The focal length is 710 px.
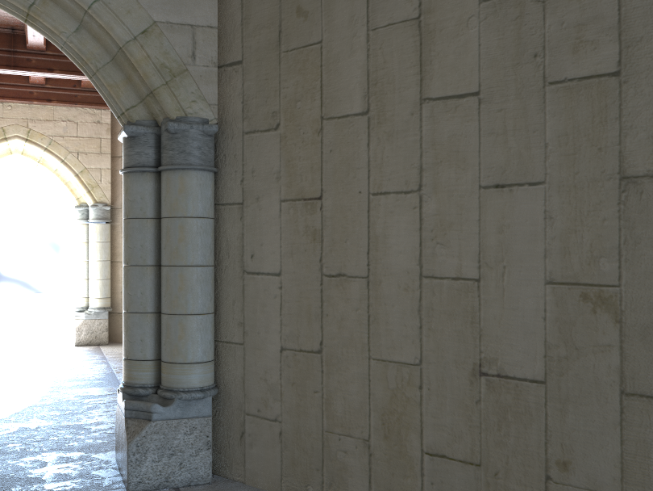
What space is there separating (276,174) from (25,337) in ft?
24.8

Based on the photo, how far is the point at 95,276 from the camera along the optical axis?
8761mm

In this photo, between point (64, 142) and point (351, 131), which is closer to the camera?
point (351, 131)

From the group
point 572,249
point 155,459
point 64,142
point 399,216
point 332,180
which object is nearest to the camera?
point 572,249

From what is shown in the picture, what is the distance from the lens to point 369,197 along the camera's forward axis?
2.97m

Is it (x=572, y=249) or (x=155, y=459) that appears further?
(x=155, y=459)

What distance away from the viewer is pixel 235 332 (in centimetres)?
347

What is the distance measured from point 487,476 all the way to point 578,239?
0.92 meters

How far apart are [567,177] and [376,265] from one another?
0.84 meters

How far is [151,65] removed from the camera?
11.0 ft

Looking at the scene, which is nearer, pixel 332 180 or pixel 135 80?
pixel 332 180

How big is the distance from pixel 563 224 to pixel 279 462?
5.55 ft

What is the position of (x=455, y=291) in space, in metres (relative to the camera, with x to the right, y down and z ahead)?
(0.49, 0.17, 2.70)

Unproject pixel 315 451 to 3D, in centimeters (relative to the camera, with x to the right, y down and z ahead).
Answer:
(-5, 91, 313)

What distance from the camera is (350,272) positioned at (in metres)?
3.02

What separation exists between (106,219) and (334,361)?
6.44 metres

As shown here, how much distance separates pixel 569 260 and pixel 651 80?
24.2 inches

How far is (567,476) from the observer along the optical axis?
2422 mm

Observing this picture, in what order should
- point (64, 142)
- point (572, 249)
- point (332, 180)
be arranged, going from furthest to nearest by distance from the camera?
point (64, 142) > point (332, 180) > point (572, 249)

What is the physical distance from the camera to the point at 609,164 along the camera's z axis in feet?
7.73

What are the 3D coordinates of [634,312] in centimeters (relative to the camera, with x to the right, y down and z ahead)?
(97, 21, 230)

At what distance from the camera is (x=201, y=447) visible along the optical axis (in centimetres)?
339

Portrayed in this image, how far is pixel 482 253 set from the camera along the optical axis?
104 inches
